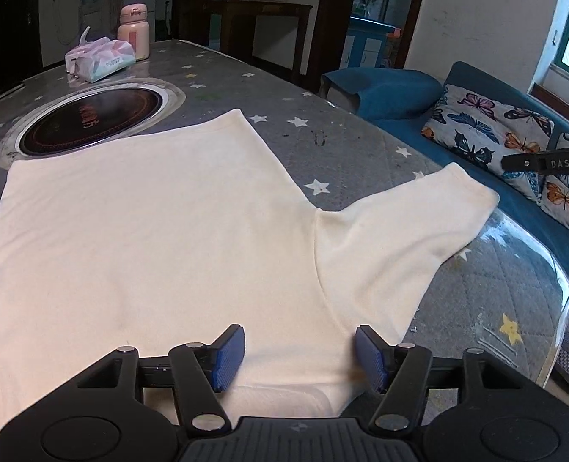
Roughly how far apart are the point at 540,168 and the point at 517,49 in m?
1.618

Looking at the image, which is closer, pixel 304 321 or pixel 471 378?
pixel 471 378

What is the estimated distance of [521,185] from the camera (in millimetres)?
1042

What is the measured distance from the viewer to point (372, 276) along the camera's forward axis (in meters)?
0.202

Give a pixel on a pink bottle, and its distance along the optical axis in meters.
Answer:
(133, 30), 0.570 meters

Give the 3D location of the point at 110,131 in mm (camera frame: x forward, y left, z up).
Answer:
(350, 226, 133)

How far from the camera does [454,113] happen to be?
1.251 metres

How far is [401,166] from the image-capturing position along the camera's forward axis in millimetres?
341

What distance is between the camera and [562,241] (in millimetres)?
871

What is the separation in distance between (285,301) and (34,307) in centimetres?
16.6

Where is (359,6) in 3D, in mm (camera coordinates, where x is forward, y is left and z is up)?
(2774, -789, 2538)

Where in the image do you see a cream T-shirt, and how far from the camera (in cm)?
(150,221), 22.2 cm

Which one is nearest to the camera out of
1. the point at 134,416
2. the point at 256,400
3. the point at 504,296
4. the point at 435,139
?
the point at 134,416

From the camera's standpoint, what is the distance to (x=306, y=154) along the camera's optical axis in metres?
0.328

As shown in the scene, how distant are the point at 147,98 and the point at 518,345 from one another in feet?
1.827

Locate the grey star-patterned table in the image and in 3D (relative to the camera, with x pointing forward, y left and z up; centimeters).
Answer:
(362, 149), at (35.8, -9.2, 9.8)

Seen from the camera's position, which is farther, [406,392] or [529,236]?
[529,236]

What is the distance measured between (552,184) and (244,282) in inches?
56.57

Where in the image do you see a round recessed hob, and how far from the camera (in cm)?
(86,117), 38.6 cm

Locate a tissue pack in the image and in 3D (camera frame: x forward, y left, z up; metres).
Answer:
[101, 58], at (0.495, 0.378, 0.363)

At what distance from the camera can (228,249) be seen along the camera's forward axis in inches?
8.25

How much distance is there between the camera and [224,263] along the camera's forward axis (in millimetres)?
200
